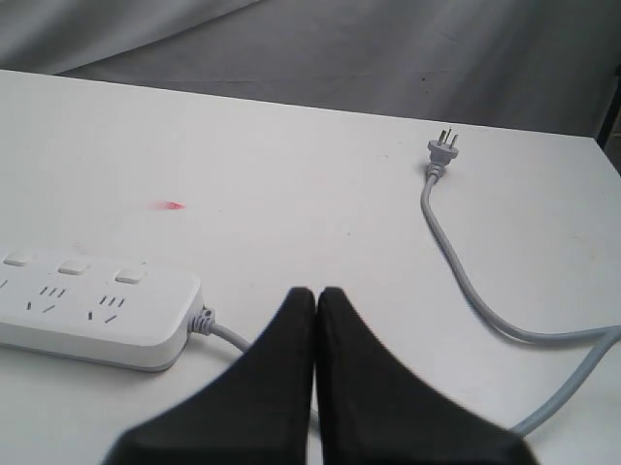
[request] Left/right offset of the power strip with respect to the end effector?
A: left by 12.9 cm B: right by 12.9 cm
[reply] A: left by 12.9 cm
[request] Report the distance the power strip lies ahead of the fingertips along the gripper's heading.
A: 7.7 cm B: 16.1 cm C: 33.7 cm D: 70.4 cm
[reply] B: 16.1 cm
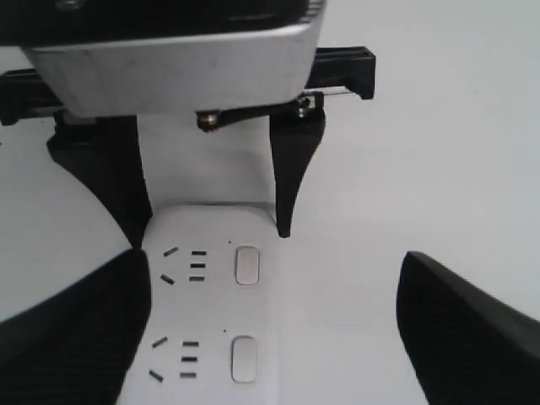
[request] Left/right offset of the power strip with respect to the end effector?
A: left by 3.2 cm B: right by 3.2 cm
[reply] A: left by 3.2 cm
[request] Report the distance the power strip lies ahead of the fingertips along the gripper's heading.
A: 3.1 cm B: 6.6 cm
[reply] B: 6.6 cm
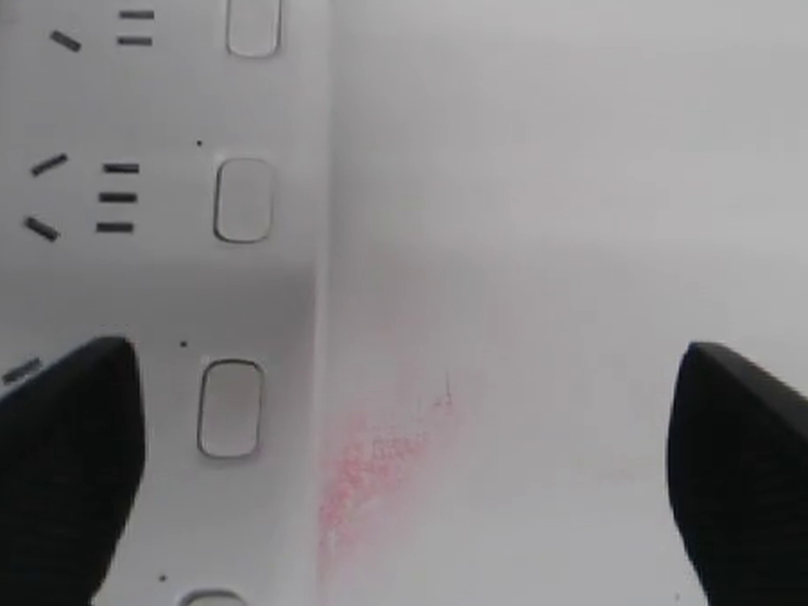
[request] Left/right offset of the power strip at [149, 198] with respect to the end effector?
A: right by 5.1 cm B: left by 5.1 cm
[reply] B: left by 5.1 cm
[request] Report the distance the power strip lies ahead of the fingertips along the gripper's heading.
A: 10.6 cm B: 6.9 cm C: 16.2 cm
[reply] B: 6.9 cm
